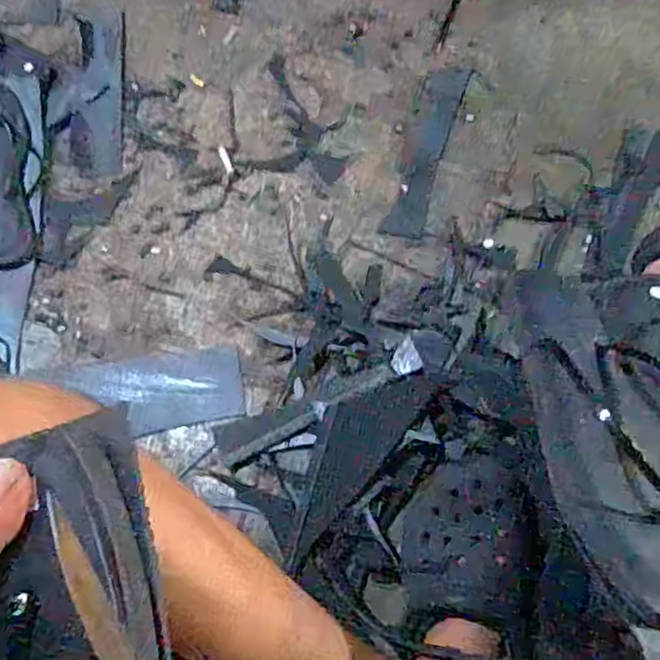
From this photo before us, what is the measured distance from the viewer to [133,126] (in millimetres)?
801

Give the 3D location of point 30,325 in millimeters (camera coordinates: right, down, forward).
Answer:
(-329, -5, 685)

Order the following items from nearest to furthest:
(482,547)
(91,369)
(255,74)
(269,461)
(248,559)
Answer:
(248,559) → (482,547) → (269,461) → (91,369) → (255,74)

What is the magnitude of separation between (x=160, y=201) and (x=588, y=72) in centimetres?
53.9

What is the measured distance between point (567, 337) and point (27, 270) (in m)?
0.588

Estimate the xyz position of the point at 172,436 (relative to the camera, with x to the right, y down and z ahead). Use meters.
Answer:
(-0.155, 0.105, 0.615)

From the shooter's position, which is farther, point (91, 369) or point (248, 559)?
point (91, 369)

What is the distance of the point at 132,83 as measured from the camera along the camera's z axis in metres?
0.825

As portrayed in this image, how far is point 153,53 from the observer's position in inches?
33.24

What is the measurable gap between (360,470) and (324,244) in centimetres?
26.5

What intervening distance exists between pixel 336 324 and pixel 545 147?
32.5cm

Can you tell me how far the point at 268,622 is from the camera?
1.231 feet

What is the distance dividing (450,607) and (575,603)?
0.091 meters

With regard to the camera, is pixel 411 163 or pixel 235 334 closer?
pixel 235 334

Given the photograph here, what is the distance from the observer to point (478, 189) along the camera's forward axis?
0.709m

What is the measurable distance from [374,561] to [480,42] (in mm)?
633

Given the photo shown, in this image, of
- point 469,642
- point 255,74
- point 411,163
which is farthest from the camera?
point 255,74

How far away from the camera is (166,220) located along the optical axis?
740mm

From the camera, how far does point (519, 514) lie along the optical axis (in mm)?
488

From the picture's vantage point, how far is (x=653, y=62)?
0.742 meters

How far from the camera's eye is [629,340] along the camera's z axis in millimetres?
470

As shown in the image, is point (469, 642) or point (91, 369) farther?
point (91, 369)

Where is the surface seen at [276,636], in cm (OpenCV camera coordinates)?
(-3.2, 18.4, 37.4)
